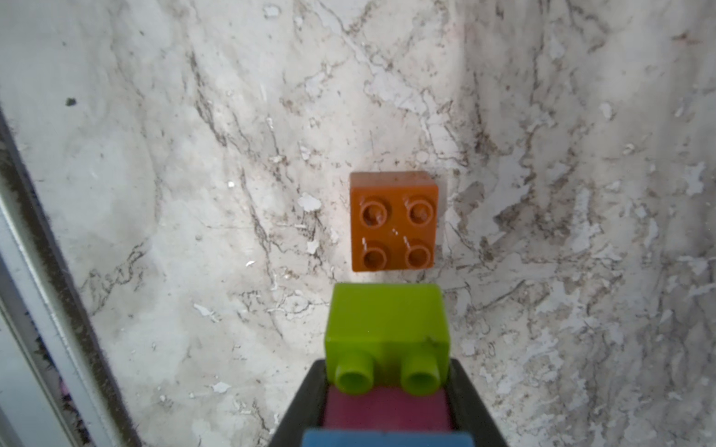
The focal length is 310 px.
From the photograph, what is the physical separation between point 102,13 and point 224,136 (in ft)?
0.161

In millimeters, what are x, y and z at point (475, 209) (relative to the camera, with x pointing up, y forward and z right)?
(6, 132, 51)

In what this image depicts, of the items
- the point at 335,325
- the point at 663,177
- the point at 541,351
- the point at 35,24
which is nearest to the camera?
the point at 335,325

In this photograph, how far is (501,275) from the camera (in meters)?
0.145

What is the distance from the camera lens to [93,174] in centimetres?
12.1

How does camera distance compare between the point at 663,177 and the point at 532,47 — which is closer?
the point at 532,47

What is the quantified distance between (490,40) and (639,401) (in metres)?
0.218

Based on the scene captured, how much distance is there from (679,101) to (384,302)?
0.482 feet

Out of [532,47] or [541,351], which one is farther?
[541,351]

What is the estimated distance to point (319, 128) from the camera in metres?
0.117

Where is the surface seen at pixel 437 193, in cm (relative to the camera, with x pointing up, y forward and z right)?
(1.0, 10.7, 2.8)

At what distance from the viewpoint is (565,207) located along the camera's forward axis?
0.437 feet

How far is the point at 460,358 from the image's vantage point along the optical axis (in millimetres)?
163

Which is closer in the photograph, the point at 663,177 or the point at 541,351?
the point at 663,177

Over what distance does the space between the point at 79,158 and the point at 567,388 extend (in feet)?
0.836

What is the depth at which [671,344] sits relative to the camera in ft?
0.549

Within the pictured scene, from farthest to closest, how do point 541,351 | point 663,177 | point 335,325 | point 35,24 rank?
point 541,351, point 663,177, point 35,24, point 335,325

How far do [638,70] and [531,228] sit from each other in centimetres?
7.1

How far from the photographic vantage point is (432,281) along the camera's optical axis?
14.5 centimetres

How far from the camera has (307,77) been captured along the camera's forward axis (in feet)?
0.362

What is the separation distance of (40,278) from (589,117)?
0.230 m

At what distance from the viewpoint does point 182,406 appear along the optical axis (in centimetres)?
16.7

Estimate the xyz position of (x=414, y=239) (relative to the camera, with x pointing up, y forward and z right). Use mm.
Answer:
(-5, 112, 21)
